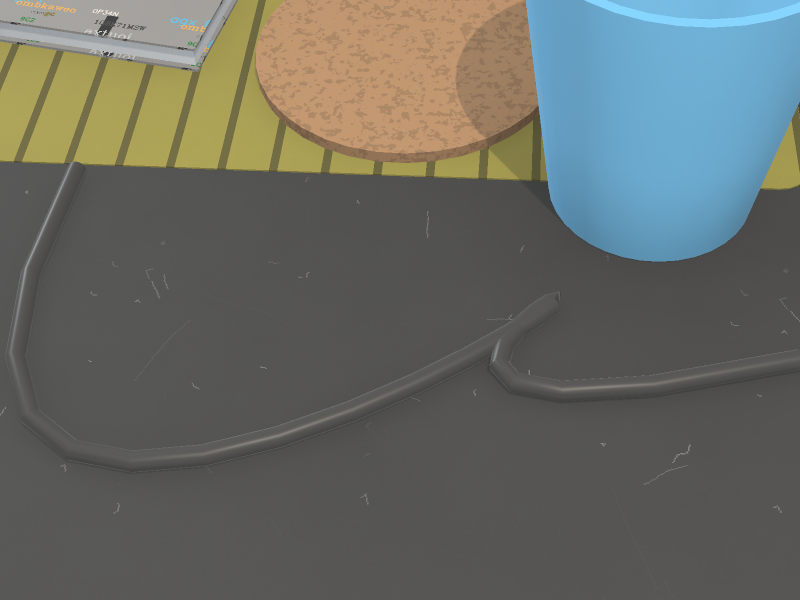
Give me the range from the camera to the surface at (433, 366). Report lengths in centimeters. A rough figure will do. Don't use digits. Thirty-six centimetres
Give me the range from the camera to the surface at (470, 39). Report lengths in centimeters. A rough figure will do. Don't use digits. Forty-five centimetres
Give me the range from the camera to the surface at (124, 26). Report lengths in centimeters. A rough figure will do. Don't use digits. Forty-five centimetres
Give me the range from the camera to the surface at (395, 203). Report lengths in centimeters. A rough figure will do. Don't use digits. Forty centimetres
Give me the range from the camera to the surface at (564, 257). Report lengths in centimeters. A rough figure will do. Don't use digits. Thirty-nine centimetres
